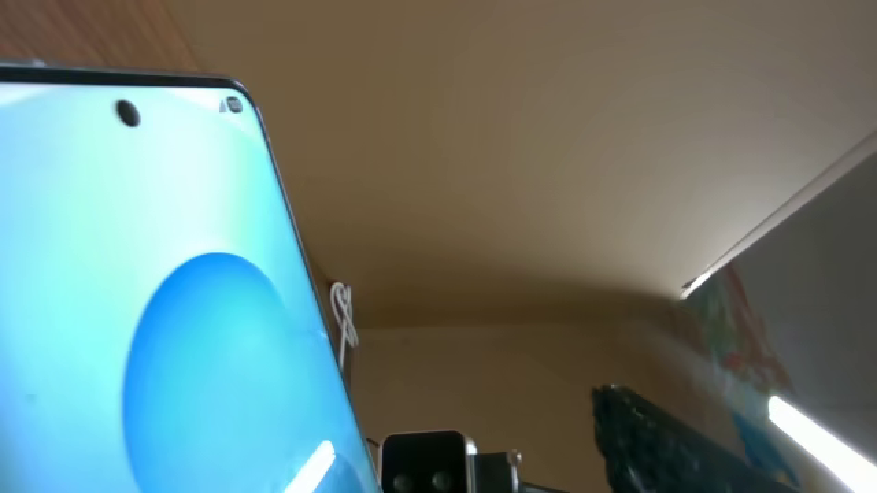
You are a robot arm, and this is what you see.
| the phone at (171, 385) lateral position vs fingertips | Left: 35 millimetres. |
